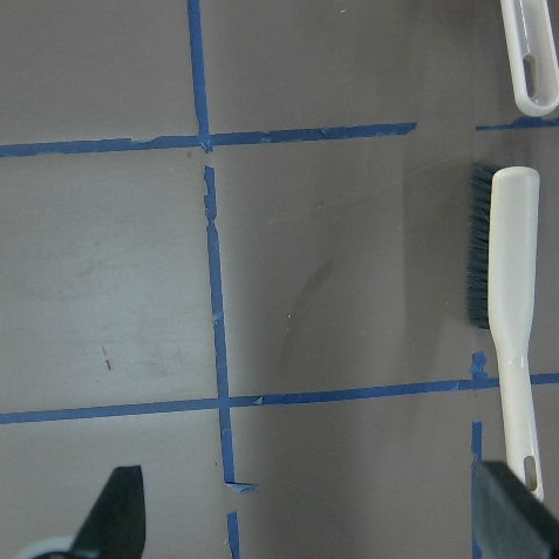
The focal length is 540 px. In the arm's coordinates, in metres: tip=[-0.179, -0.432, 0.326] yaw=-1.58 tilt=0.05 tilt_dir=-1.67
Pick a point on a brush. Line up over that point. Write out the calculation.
Brush: pixel (503, 192)
Spot straight below the gripper: (260, 303)
Error right in the image ≈ 0.195 m
Error up in the image ≈ 0.093 m
Image right, in the arm's axes = (cos(yaw), sin(yaw)) = (cos(-1.58), sin(-1.58)) = (-0.009, -1.000)
Image up, in the arm's axes = (-sin(yaw), cos(yaw)) = (1.000, -0.009)
Move = error right * image right + error up * image up = 0.195 * (-0.009, -1.000) + 0.093 * (1.000, -0.009) = (0.091, -0.196) m
Goal = tip + move = (-0.179, -0.432) + (0.091, -0.196) = (-0.088, -0.628) m
Distance to move = sqrt(0.091^2 + (-0.196)^2) = 0.216 m
Lined up before the move (within 0.02 m)? 0.216 >= 0.02, so no
